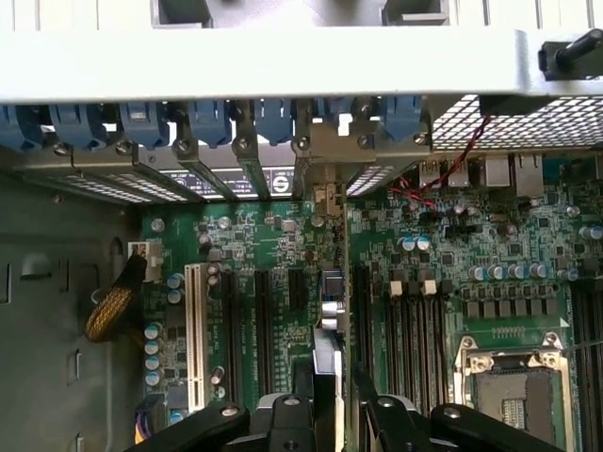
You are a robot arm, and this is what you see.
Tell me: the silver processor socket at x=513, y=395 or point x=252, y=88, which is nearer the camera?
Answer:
point x=252, y=88
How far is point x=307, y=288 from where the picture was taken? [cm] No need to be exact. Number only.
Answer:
23
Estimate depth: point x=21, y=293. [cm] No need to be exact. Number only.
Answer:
14
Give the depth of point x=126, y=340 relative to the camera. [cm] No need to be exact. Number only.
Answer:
22
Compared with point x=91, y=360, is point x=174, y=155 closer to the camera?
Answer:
yes
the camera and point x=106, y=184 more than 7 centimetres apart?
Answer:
yes
